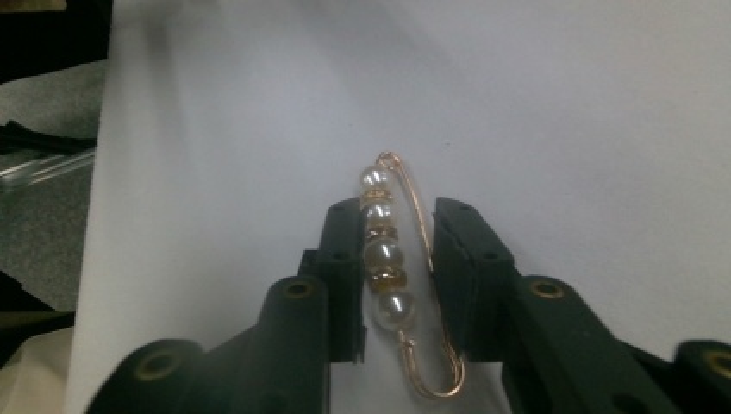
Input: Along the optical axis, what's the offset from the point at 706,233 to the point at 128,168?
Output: 1.7 in.
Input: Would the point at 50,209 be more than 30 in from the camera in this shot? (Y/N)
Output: Y.
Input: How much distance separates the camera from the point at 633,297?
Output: 4.0 in.
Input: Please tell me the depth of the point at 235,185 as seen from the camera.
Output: 5.4 in.
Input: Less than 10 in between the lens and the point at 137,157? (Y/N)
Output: Y.
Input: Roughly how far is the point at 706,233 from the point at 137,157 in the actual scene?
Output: 7.8 in.
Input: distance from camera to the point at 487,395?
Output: 3.6 in.
